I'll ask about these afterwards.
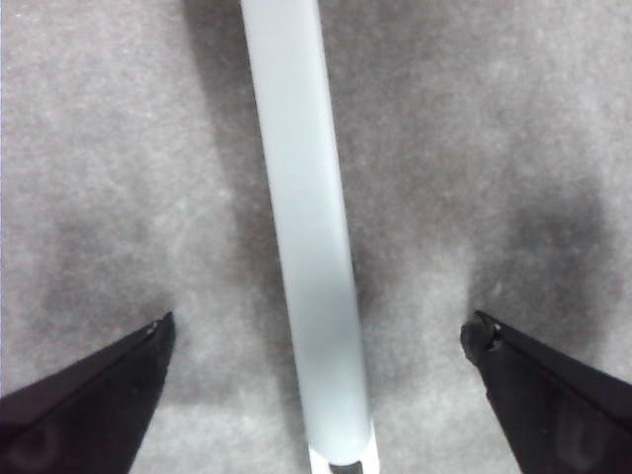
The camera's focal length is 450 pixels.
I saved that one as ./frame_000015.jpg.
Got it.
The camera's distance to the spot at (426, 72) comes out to 6 in.
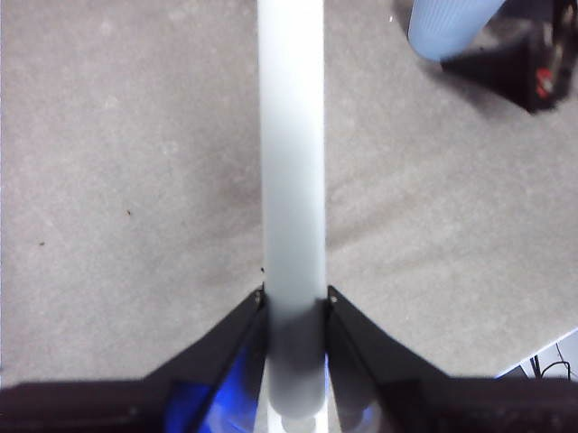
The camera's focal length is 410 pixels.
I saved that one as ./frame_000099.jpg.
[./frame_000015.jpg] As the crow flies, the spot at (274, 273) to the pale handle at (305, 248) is 1 in.
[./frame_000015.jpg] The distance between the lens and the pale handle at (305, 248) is 5 in.
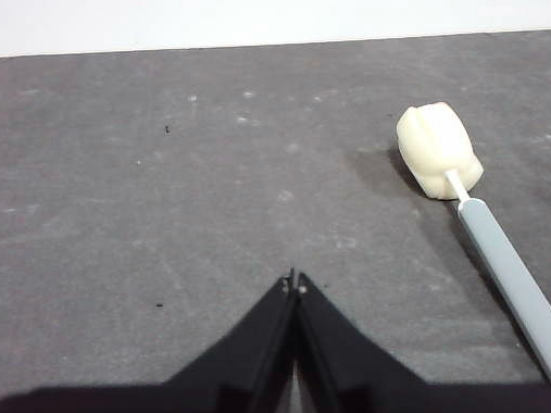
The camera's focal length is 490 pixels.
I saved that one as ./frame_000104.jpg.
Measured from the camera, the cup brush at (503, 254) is 12 in away.
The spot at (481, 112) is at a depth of 21 in.
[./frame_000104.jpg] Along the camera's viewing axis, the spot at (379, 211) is 15 in out.
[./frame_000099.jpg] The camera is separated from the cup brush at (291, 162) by 4 in.
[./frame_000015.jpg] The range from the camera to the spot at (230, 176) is 6 in.
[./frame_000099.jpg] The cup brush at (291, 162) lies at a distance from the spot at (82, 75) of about 14 in.
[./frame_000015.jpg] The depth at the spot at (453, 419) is 5 in.
